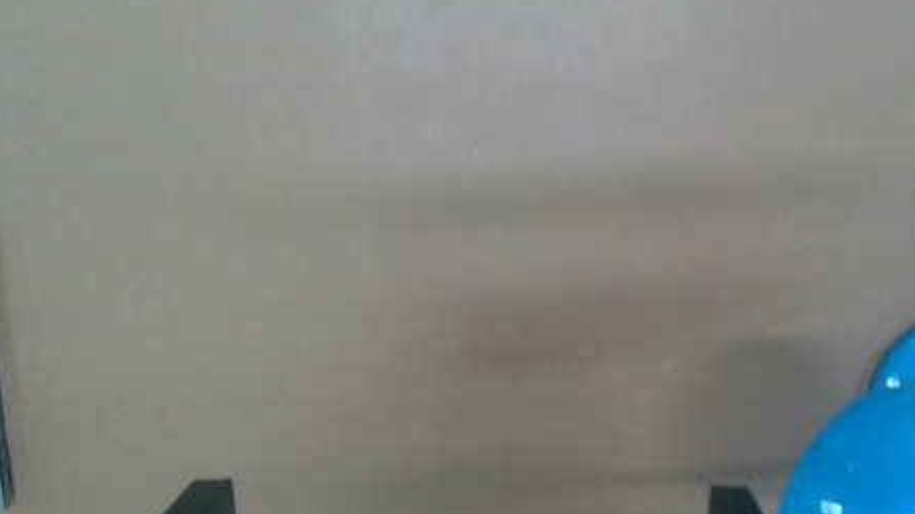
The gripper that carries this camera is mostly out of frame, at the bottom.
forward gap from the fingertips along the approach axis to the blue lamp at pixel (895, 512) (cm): 16.1
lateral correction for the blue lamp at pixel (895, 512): right
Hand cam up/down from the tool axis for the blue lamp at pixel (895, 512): down
